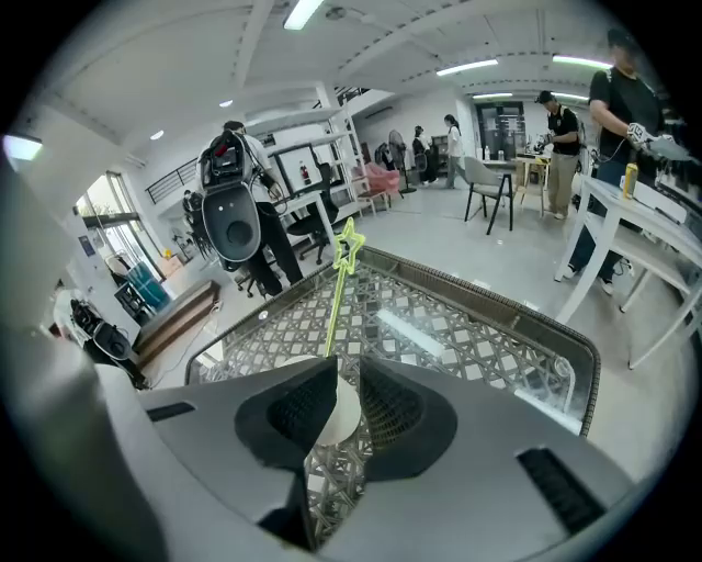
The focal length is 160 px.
<question>whats closer to the camera the person at (x=279, y=244) or pixel (x=444, y=182)
[A] the person at (x=279, y=244)
[B] pixel (x=444, y=182)</question>
<answer>[A] the person at (x=279, y=244)</answer>
<question>What depth would a depth sensor at the camera report for pixel (x=301, y=251)?
[A] 809.2 cm
[B] 219.0 cm
[C] 421.0 cm</question>
<answer>[B] 219.0 cm</answer>
<question>is the camera less than 20 cm away from pixel (x=403, y=306)
[A] No
[B] Yes</question>
<answer>[A] No</answer>
<question>Which one is farther, camera-wise: pixel (x=377, y=212) or pixel (x=274, y=308)?
[A] pixel (x=377, y=212)
[B] pixel (x=274, y=308)</question>
<answer>[A] pixel (x=377, y=212)</answer>
<question>Tell me how far into the scene pixel (x=324, y=293) sits, measured from the camera.
[A] 22.6 cm
[B] 39.9 cm</question>
<answer>[B] 39.9 cm</answer>
